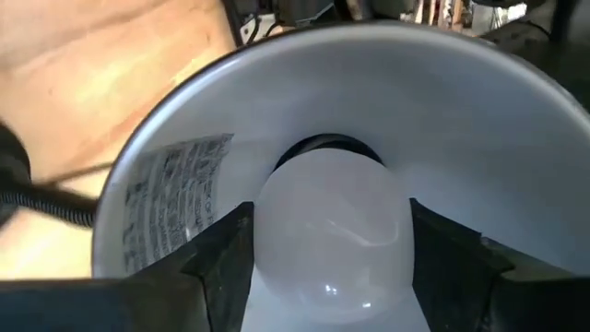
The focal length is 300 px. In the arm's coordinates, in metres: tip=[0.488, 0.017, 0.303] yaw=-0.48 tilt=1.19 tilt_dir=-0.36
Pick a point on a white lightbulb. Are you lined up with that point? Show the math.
White lightbulb: pixel (333, 230)
Where the gripper would land if it went straight down: left of the picture
Gap right in the picture ≈ -0.015 m (as if seen from straight overhead; perspective puts the point's pixel right of the landing spot)
Gap up in the picture ≈ 0.003 m
Picture right, in the arm's axes = (cos(yaw), sin(yaw)) = (cos(-0.48), sin(-0.48)) = (0.887, -0.462)
Picture up, in the arm's axes = (-sin(yaw), cos(yaw)) = (0.462, 0.887)
Move = gap right × picture right + gap up × picture up = -0.015 × (0.887, -0.462) + 0.003 × (0.462, 0.887) = (-0.012, 0.010) m
Target = tip + move = (0.488, 0.017) + (-0.012, 0.010) = (0.476, 0.027) m
Distance to move = √((-0.012)² + 0.010²) = 0.016 m
Lined up (within 0.02 m)? 0.016 < 0.02, so yes
